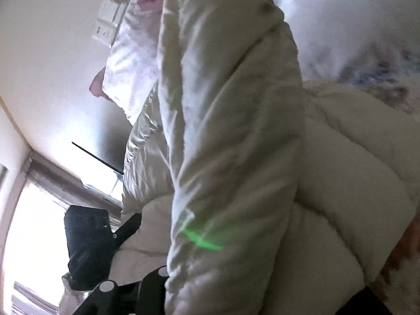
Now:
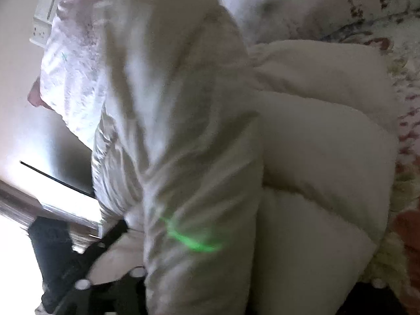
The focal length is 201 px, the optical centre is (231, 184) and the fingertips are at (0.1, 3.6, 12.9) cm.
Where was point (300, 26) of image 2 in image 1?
[337, 75]
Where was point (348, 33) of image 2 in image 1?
[377, 79]
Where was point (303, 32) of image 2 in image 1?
[339, 80]
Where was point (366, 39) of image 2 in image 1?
[391, 87]
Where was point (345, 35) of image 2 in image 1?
[373, 80]
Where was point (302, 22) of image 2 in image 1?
[338, 72]
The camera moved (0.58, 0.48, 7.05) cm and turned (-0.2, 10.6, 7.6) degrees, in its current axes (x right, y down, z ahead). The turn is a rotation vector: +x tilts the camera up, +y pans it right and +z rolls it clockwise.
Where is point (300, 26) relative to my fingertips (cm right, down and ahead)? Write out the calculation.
In image 1: (337, 75)
Lens distortion: too large to triangulate
Estimated depth ≈ 13.8 cm
Right of the camera ≈ 6.6 cm
Down from the camera ≈ -15.0 cm
From the fingertips = (right, down, depth) - fingertips = (6.6, -15.0, 13.8) - (0.1, 3.6, 12.9) = (6.5, -18.6, 0.9) cm
Is that point where the fingertips would close? no
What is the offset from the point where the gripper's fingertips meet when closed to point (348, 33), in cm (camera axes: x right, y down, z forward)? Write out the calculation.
In image 1: (377, 79)
Lens distortion: too large to triangulate
Estimated depth ≈ 14.2 cm
Right of the camera ≈ 12.7 cm
Down from the camera ≈ -16.3 cm
From the fingertips = (right, down, depth) - fingertips = (12.7, -16.3, 14.2) - (0.1, 3.6, 12.9) = (12.6, -19.9, 1.3) cm
Is that point where the fingertips would close? no
